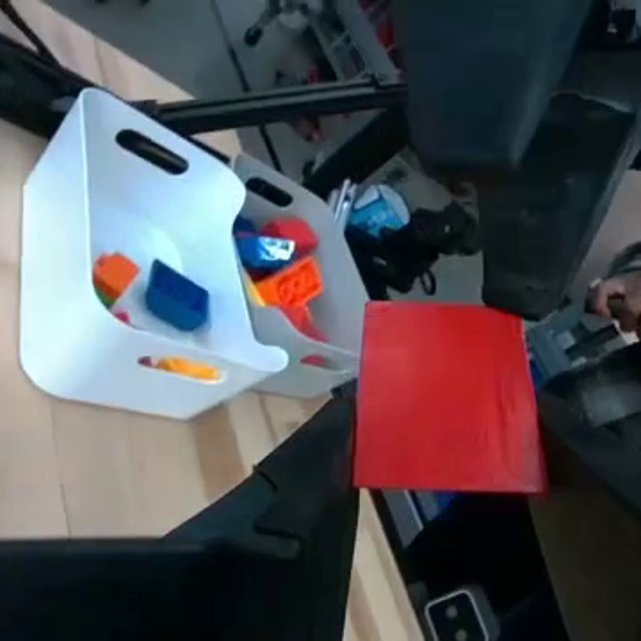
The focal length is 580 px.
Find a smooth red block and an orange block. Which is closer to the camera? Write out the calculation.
Smooth red block: at (447, 437), depth: about 9.2 cm
Orange block: at (291, 287), depth: about 49.3 cm
Comparison: 9.2 < 49.3
Closer: smooth red block
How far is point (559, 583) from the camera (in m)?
0.085
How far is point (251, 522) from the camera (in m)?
0.062
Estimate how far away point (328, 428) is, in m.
0.089
